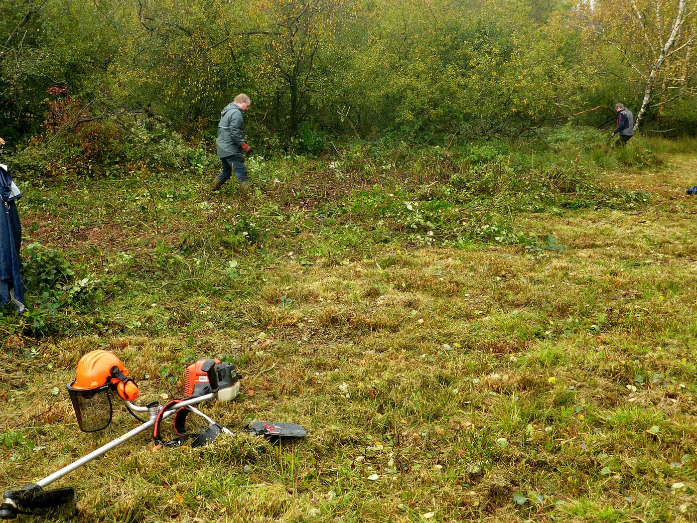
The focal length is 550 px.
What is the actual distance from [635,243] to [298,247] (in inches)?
182

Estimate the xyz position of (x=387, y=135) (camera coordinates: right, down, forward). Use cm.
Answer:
(103, -348, 1544)

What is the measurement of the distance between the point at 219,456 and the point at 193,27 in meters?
11.9

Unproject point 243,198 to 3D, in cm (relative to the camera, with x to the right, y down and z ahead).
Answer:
(-187, -111, 953)

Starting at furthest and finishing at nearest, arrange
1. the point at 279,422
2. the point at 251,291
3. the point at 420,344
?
1. the point at 251,291
2. the point at 420,344
3. the point at 279,422

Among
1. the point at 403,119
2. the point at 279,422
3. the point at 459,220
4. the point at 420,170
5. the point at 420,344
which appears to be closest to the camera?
the point at 279,422

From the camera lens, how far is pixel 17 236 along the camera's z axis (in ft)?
16.2

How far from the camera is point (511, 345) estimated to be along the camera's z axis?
4.90 m

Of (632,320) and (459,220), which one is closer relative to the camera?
(632,320)

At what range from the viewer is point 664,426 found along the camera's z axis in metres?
3.69

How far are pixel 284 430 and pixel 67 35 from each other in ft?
41.4

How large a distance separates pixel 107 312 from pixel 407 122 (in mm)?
11690

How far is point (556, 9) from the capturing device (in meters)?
20.6

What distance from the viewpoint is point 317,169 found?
40.4 ft

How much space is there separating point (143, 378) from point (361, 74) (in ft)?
40.0

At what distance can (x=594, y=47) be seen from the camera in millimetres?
18250

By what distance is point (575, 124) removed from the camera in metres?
17.6

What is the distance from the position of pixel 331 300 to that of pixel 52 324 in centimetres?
284

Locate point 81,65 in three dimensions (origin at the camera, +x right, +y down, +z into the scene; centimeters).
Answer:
(-644, -472, 1266)

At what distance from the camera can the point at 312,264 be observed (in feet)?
23.7

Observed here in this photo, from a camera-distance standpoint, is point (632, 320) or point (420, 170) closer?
point (632, 320)

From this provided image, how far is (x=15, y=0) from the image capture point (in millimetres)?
11627

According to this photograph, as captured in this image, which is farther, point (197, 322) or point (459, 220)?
point (459, 220)
